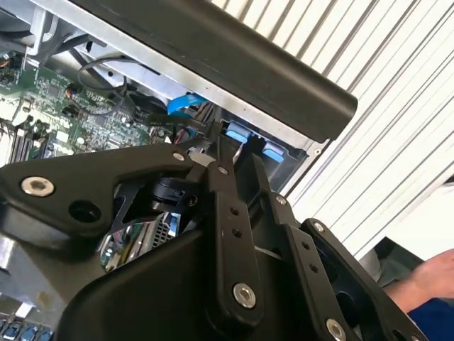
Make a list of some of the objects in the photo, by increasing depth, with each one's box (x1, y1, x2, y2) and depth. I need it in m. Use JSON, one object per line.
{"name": "blue plastic latch", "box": [226, 122, 251, 144], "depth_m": 0.202}
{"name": "blue plastic latch", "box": [262, 142, 284, 163], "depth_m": 0.207}
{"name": "black cable", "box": [55, 34, 91, 54], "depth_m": 0.212}
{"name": "black cable", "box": [78, 57, 142, 92], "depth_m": 0.232}
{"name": "green circuit board", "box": [0, 67, 156, 161], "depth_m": 0.331}

